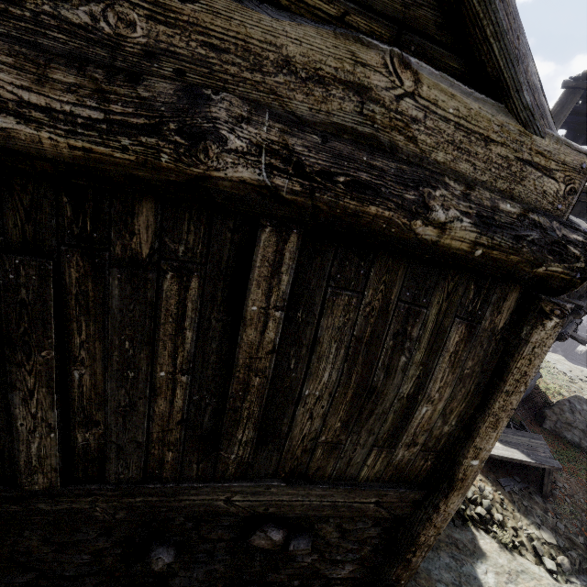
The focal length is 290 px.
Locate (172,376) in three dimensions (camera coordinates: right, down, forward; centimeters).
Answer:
(-75, 51, 182)

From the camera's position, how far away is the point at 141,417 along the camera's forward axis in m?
1.90

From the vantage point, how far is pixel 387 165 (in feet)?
4.86

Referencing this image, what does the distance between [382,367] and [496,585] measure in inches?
234

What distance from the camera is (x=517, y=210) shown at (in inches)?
68.2

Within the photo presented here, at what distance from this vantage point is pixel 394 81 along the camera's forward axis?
55.1 inches

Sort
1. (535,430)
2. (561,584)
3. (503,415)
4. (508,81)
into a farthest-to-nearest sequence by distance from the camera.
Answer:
(535,430), (561,584), (503,415), (508,81)

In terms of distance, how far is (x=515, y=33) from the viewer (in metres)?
1.41

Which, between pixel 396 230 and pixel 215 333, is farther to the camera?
pixel 215 333

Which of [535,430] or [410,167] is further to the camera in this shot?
[535,430]

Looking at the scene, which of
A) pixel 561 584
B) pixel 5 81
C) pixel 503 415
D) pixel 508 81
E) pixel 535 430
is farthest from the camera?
pixel 535 430

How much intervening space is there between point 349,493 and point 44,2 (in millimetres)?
3501

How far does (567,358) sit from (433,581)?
3666 centimetres

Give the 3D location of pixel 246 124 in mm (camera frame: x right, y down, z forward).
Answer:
(-206, -738, 1279)

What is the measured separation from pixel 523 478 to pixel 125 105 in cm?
993

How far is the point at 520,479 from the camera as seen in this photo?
689 cm

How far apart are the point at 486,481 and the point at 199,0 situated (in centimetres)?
905

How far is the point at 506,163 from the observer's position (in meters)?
1.66

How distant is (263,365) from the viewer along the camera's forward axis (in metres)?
1.77

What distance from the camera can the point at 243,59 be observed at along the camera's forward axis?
125cm

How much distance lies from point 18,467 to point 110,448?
0.51m

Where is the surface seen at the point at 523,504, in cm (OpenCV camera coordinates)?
(497, 458, 635)

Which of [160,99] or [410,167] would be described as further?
[410,167]
